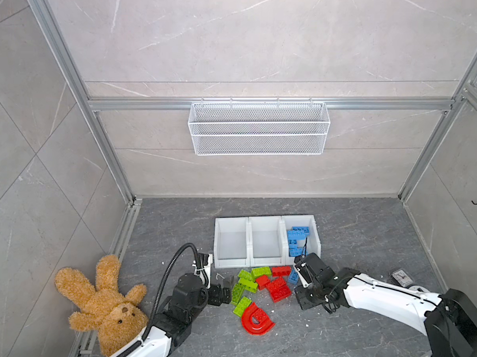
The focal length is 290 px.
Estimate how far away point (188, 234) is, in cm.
111.1
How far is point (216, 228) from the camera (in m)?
1.041
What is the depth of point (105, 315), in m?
0.818
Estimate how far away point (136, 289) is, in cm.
90.4
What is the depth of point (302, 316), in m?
0.901
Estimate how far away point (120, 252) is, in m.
1.079
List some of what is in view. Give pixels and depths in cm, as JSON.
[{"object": "red arch lego piece", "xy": [256, 320], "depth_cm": 88.6}, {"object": "white wire mesh basket", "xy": [257, 136], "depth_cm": 100.7}, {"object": "green lego brick flat", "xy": [243, 274], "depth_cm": 98.9}, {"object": "green lego brick small", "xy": [239, 310], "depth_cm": 90.3}, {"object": "green lego brick", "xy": [256, 272], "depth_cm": 96.5}, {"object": "green lego brick long", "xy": [251, 285], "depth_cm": 94.3}]
